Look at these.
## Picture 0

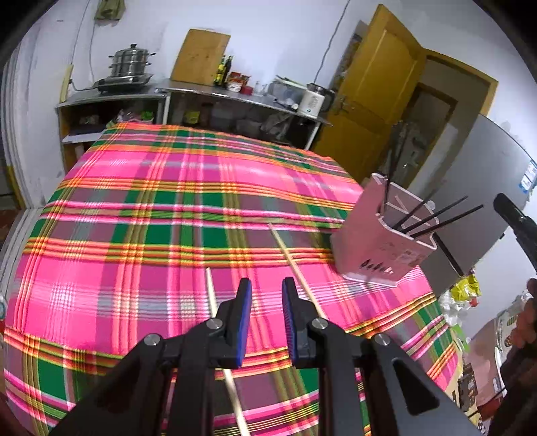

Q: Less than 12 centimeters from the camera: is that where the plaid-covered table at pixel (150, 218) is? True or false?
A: False
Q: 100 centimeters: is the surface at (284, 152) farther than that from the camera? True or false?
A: False
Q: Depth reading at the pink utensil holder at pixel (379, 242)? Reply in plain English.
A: The pink utensil holder at pixel (379, 242) has a depth from the camera of 24.9 centimeters.
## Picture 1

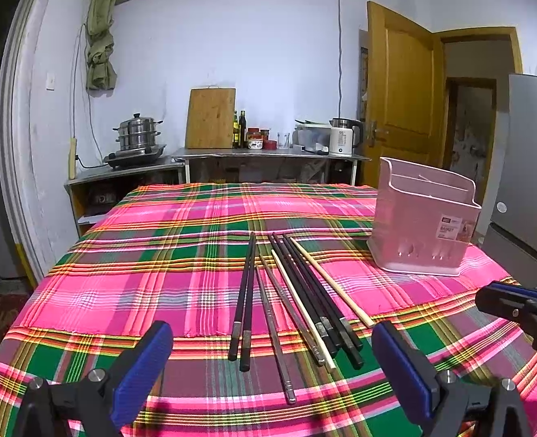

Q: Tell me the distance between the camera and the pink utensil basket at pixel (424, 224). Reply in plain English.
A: The pink utensil basket at pixel (424, 224) lies at roughly 27.5 centimeters from the camera.
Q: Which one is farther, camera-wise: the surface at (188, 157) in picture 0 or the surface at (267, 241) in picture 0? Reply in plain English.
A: Between the surface at (188, 157) in picture 0 and the surface at (267, 241) in picture 0, the object deeper in the scene is the surface at (188, 157) in picture 0.
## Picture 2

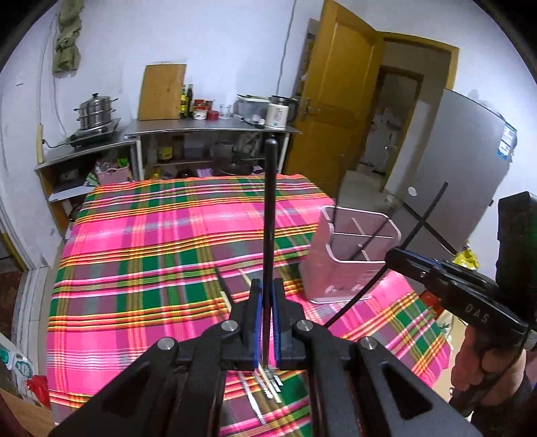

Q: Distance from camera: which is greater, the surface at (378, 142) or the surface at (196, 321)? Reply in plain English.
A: Of the two, the surface at (378, 142) and the surface at (196, 321), the farther is the surface at (378, 142).
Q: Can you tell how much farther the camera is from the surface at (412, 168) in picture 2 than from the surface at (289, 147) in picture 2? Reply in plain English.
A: Depth-wise, the surface at (412, 168) in picture 2 exceeds the surface at (289, 147) in picture 2 by 66.1 centimeters.
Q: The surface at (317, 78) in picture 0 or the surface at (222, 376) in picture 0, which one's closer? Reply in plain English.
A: Between the surface at (222, 376) in picture 0 and the surface at (317, 78) in picture 0, the one more in the foreground is the surface at (222, 376) in picture 0.
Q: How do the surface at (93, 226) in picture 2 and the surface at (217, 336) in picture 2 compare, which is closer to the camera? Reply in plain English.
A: Looking at the surface at (93, 226) in picture 2 and the surface at (217, 336) in picture 2, the camera sits closer to the surface at (217, 336) in picture 2.
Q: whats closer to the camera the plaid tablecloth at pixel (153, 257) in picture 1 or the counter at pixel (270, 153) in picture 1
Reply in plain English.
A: Measured from the camera, the closer of the plaid tablecloth at pixel (153, 257) in picture 1 and the counter at pixel (270, 153) in picture 1 is the plaid tablecloth.
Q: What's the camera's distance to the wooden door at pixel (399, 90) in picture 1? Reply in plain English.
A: The depth at the wooden door at pixel (399, 90) in picture 1 is 144.7 centimeters.
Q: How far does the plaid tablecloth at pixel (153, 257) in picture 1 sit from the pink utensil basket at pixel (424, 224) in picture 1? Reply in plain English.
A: The distance of the pink utensil basket at pixel (424, 224) in picture 1 from the plaid tablecloth at pixel (153, 257) in picture 1 is about 36.6 centimeters.
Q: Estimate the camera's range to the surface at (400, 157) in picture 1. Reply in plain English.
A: The depth at the surface at (400, 157) in picture 1 is 163.3 centimeters.
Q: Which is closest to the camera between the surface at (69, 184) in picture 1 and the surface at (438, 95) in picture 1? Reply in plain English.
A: Of the surface at (69, 184) in picture 1 and the surface at (438, 95) in picture 1, the one in front from the camera's view is the surface at (69, 184) in picture 1.
